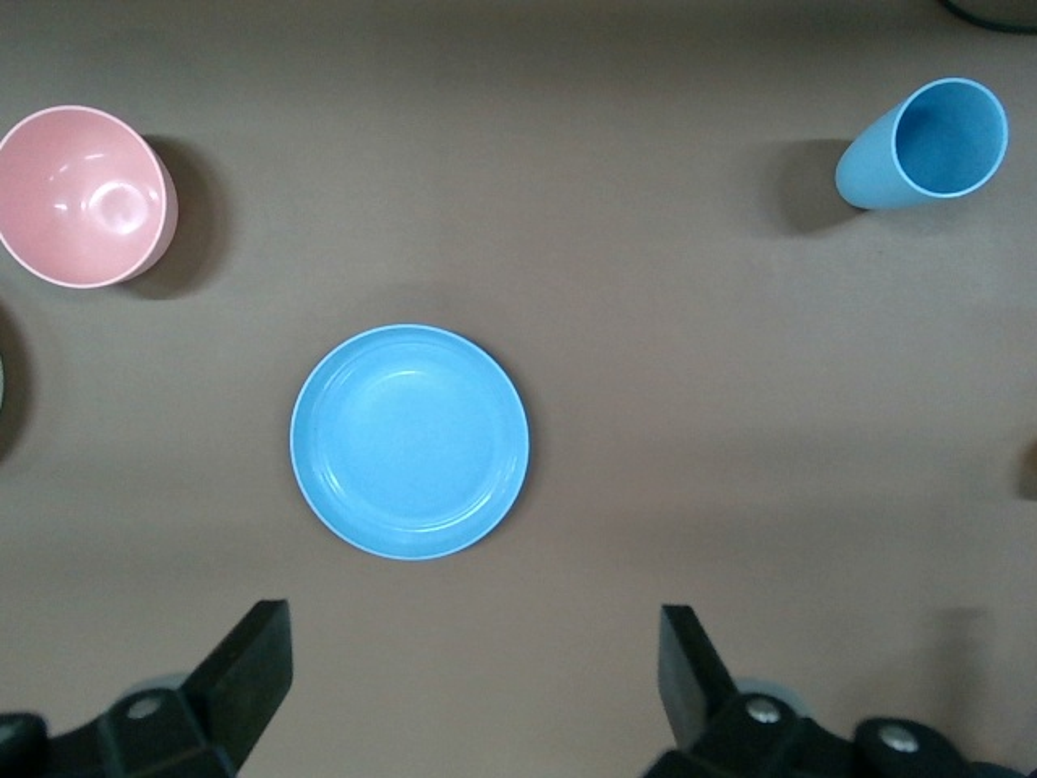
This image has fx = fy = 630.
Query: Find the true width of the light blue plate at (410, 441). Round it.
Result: The span of the light blue plate at (410, 441) from edge to edge is 20 cm.
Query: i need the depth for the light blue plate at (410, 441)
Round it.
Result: In camera coordinates, the light blue plate at (410, 441) has a depth of 54 cm.
